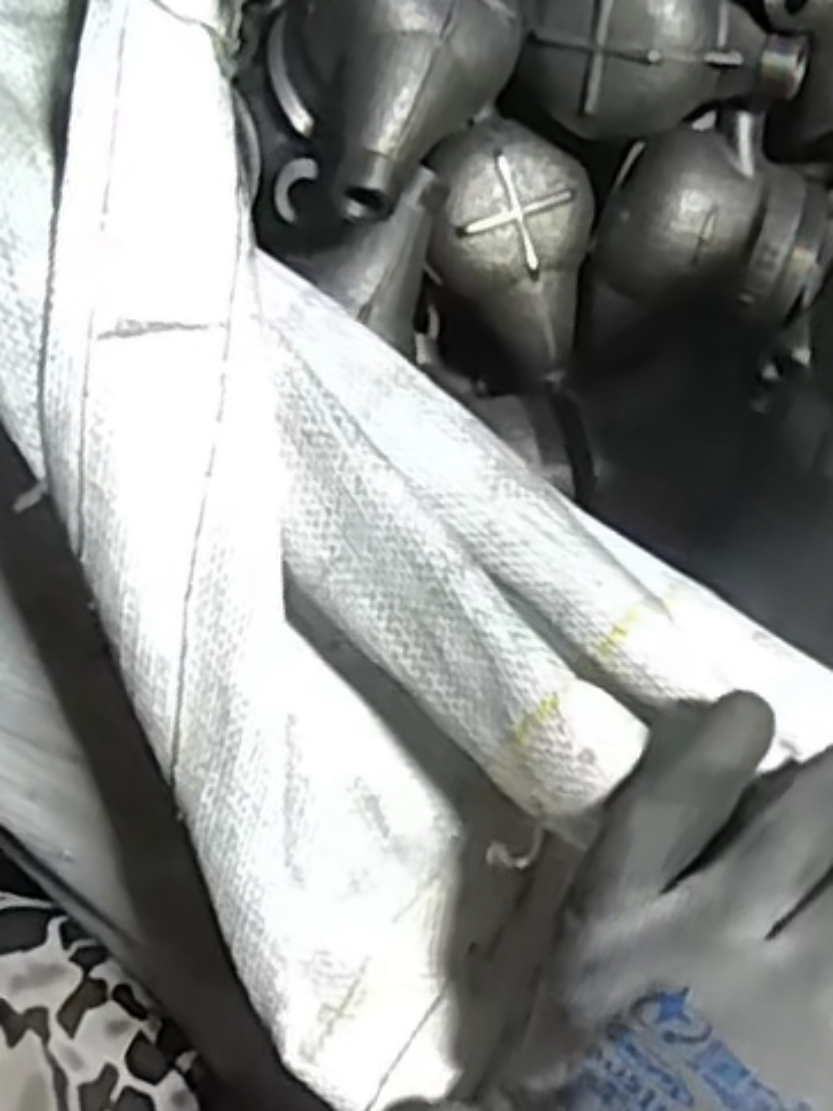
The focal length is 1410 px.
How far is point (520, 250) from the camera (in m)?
0.591
